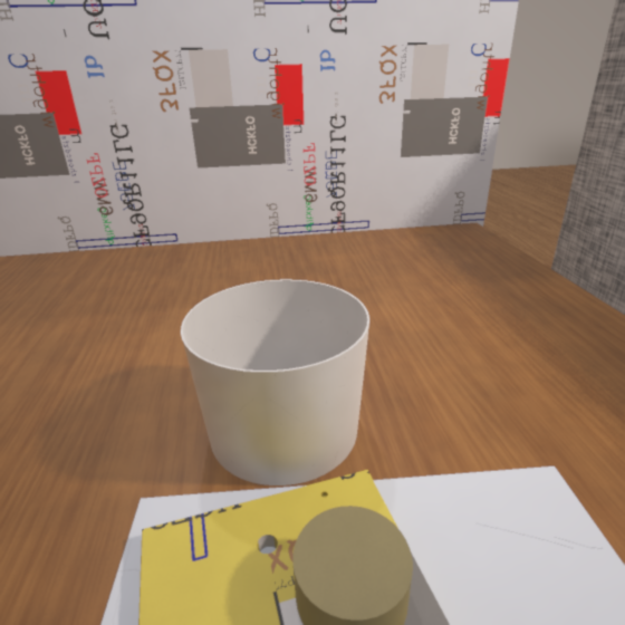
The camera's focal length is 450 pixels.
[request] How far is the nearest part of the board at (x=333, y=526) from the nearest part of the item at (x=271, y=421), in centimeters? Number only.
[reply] 1.0
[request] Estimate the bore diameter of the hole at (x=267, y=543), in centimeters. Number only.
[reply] 1.0
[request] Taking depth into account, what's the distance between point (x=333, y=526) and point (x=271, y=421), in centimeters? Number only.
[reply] 6.1
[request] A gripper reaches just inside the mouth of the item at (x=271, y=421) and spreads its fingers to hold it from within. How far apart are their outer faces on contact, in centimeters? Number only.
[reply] 10.9
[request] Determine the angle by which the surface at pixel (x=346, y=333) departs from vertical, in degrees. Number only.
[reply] 4
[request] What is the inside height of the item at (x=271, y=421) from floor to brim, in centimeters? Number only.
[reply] 7.9
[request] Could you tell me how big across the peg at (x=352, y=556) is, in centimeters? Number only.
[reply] 5.0
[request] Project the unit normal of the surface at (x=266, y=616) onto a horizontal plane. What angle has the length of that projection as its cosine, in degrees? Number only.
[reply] 90
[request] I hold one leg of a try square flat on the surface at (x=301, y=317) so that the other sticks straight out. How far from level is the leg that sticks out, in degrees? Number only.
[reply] 4
